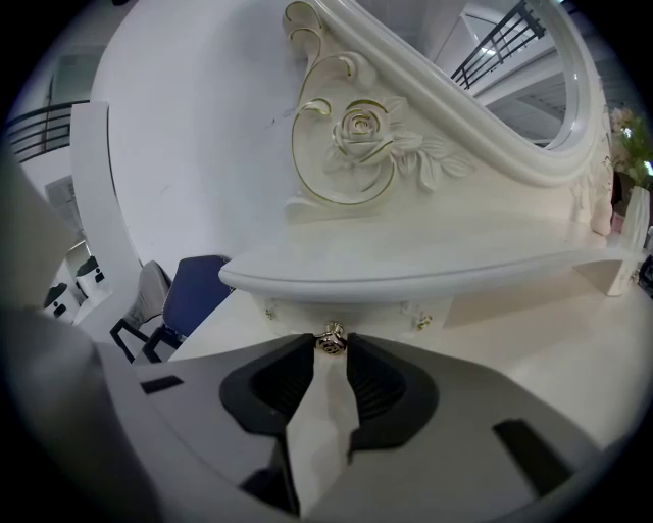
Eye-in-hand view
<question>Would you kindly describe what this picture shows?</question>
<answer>A wide-angle view shows a black-fingered gripper at a small metallic knob on an ornate white piece of furniture with a carved rose and a mirror, with chairs and railings in the background.</answer>
<question>From the camera's point of view, is the spot at (422, 144) or the drawer knob seen at (329, 341) farther away?</question>
<answer>The spot at (422, 144).</answer>
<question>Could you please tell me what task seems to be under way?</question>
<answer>Gripping a drawer knob</answer>
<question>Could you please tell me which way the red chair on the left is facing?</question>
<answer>The chair on the left is dark blue and grey rather than red, and it isn't clear which way it faces.</answer>
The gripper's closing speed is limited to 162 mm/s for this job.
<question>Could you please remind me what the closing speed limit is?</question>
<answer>162 mm/s</answer>
